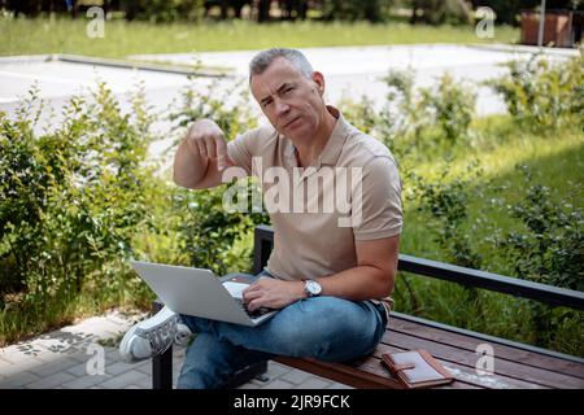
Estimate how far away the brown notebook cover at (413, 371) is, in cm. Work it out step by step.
Opposite edges: (382, 355), (453, 381)
Real size ≈ 24.5 cm
Size in the image = √((453 − 382)² + (381 − 355)²) = 76 px
Focal length ≈ 800 px
Depth = focal length × real size / size in the image = 800 × 24.5 / 76 = 257.9 cm
